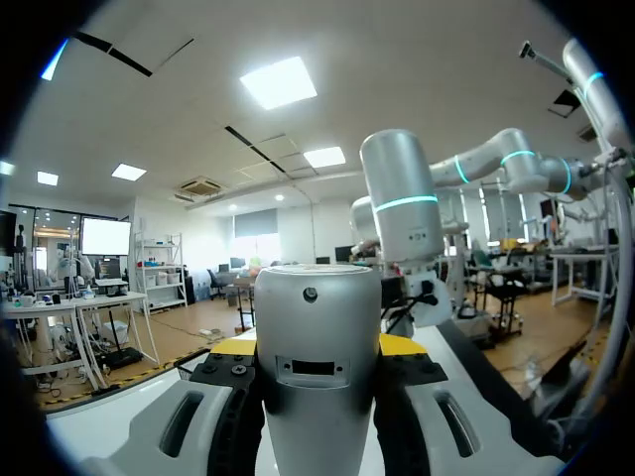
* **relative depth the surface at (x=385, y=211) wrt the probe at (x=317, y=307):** 19 cm
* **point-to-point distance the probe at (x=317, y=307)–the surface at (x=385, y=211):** 22 cm
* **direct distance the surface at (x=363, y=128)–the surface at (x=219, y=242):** 482 cm
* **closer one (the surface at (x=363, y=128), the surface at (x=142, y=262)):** the surface at (x=363, y=128)
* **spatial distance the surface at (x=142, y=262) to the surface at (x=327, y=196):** 454 cm
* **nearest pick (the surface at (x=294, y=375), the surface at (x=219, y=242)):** the surface at (x=294, y=375)
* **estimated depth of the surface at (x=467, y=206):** 424 cm
